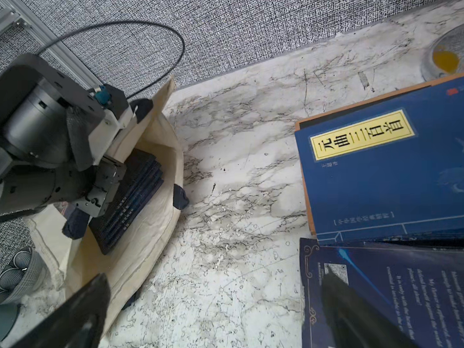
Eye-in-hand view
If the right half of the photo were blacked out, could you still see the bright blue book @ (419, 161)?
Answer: no
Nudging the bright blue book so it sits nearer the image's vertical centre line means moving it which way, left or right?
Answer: left
